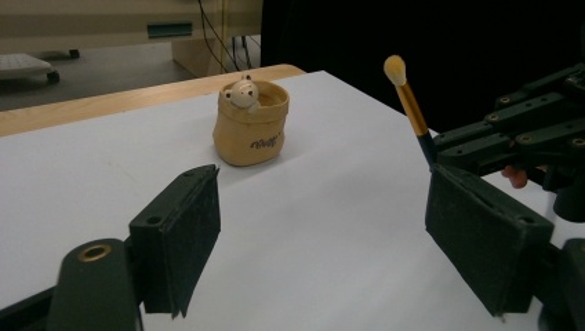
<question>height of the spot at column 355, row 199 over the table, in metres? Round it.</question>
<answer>approx. 0.00 m</answer>
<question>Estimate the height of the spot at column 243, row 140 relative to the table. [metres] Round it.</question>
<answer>approx. 0.04 m</answer>
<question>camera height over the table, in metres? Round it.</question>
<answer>approx. 0.23 m</answer>
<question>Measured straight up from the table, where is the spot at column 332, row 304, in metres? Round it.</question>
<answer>approx. 0.00 m</answer>
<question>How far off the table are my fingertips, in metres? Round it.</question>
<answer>approx. 0.15 m</answer>
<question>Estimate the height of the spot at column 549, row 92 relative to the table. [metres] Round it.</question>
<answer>approx. 0.17 m</answer>
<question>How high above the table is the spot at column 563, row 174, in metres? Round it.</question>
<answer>approx. 0.15 m</answer>
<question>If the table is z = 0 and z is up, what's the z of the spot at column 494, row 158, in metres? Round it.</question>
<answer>approx. 0.14 m</answer>
